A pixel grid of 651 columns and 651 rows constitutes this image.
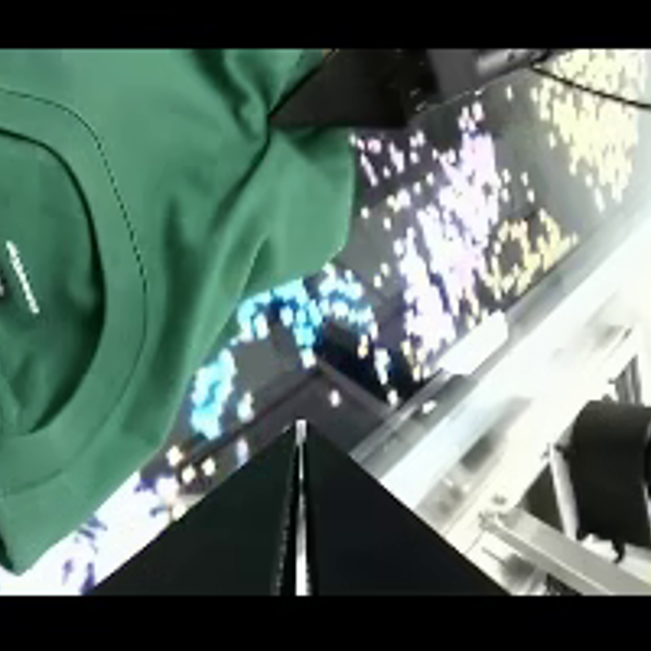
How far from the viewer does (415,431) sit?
59.9cm

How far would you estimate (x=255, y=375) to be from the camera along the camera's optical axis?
472 millimetres

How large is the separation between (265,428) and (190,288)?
114 mm

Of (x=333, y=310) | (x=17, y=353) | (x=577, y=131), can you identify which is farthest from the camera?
(x=577, y=131)

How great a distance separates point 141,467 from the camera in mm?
410

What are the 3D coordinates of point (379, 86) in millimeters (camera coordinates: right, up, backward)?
(28, 126, -413)

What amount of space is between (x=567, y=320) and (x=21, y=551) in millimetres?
577

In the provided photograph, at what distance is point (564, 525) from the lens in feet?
2.481

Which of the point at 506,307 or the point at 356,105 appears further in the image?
the point at 506,307

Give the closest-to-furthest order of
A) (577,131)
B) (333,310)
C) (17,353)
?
(17,353) → (333,310) → (577,131)

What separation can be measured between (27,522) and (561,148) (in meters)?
0.576

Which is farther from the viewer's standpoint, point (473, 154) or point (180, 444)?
point (473, 154)

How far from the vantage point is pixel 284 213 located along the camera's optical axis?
46.2 cm

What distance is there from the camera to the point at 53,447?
0.363m

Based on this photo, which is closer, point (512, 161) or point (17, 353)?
point (17, 353)

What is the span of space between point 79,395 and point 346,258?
0.217 m

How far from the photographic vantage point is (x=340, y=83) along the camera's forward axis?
422 millimetres

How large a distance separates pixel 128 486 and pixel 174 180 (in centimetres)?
16.3

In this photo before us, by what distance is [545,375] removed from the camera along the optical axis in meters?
0.745

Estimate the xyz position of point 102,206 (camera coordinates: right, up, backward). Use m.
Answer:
(-0.108, 0.057, -0.374)

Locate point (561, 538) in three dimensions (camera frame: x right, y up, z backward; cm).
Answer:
(18.2, -16.5, -60.9)

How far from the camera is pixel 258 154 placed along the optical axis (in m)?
0.445

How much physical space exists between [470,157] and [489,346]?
160 millimetres
